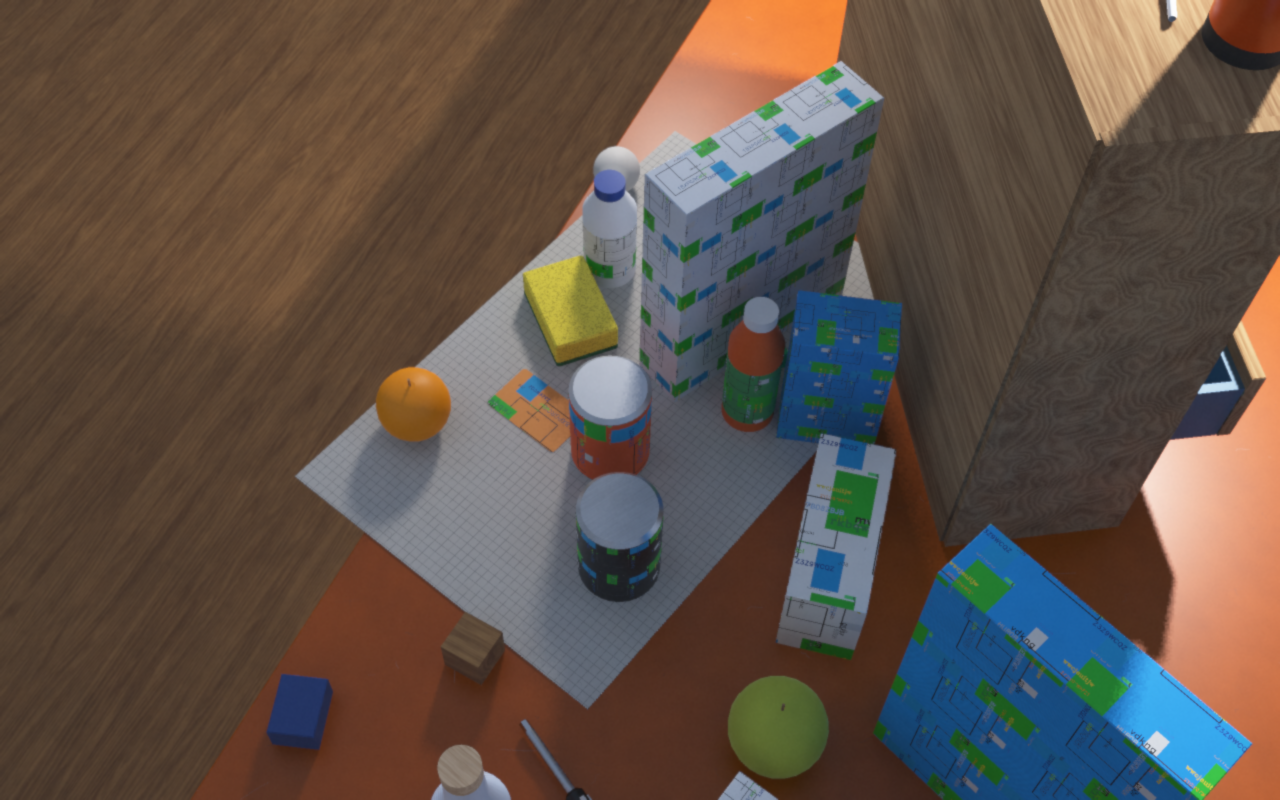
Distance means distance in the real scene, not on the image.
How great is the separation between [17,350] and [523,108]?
95.4 centimetres

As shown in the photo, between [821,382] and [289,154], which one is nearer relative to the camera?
[821,382]

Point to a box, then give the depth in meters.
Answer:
(837,547), 1.264 meters

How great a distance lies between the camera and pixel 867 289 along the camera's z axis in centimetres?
153.2

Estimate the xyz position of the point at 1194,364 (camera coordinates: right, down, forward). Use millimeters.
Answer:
(428, -27, 1164)

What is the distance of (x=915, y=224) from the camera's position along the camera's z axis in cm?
134.9

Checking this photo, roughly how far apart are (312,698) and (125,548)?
1.083 metres

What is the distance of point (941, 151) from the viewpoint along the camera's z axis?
125.0 centimetres

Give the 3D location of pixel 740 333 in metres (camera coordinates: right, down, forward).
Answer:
(0.089, -0.059, 1.337)

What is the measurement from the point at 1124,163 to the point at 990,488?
0.412 meters

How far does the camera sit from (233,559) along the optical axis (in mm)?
2215

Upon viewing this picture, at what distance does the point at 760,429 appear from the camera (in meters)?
1.438

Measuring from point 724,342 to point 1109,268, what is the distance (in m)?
0.462

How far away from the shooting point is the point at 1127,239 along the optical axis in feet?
3.327

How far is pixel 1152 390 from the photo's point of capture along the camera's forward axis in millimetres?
1188

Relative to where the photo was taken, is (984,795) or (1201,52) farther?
(984,795)

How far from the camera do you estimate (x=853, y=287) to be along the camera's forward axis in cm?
153.3

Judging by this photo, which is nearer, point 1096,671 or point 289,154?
point 1096,671
